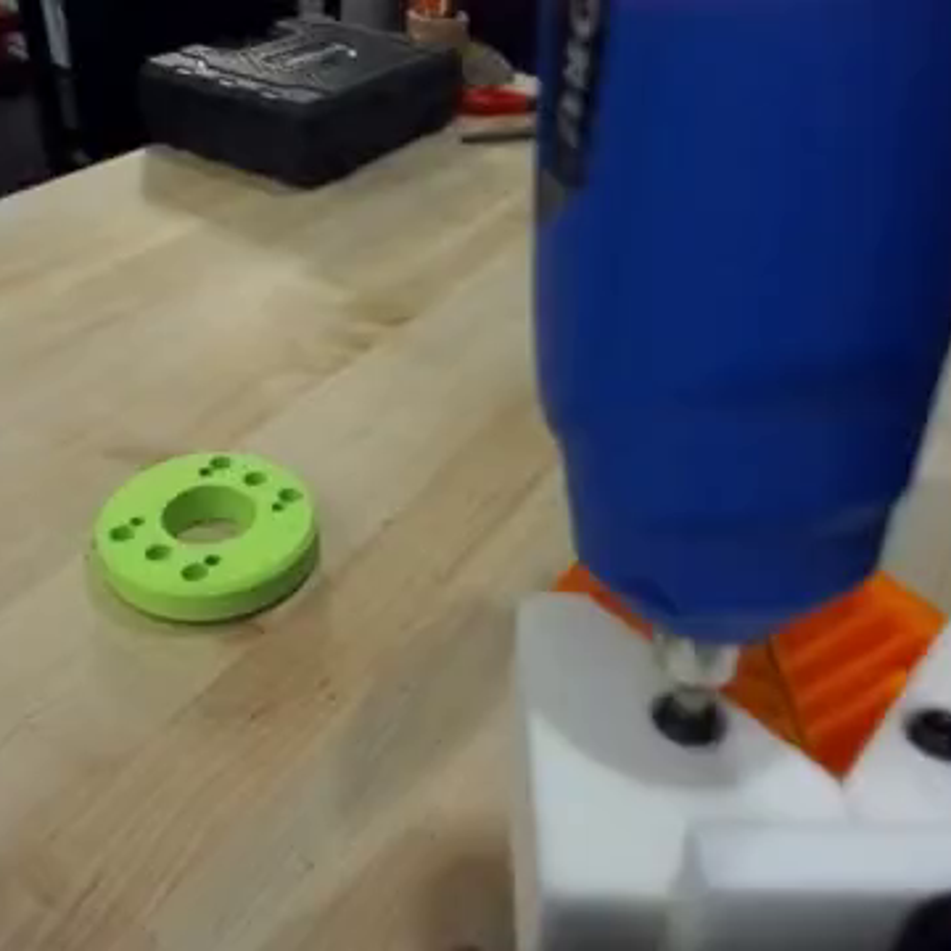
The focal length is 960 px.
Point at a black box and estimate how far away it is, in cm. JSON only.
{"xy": [299, 104], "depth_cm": 69.4}
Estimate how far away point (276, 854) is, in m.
0.306
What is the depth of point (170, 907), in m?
0.290
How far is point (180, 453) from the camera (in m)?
0.463
